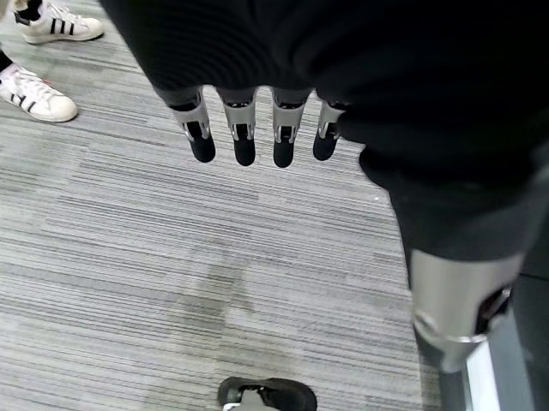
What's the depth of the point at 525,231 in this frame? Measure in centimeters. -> 4 centimeters
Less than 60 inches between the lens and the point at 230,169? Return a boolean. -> true
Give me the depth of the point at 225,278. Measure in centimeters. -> 61 centimeters
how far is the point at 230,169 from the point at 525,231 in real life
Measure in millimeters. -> 736 millimeters
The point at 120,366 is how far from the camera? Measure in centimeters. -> 51 centimeters
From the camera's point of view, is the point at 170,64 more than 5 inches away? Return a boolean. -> false
